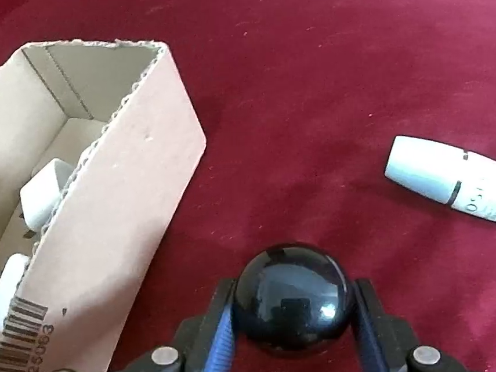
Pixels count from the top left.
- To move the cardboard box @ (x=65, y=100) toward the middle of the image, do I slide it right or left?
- right
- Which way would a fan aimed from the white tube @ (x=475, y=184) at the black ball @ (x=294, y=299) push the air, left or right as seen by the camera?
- left
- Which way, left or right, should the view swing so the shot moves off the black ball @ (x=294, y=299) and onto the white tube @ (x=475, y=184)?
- right
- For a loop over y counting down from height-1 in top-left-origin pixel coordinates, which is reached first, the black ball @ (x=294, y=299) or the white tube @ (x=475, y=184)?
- the black ball
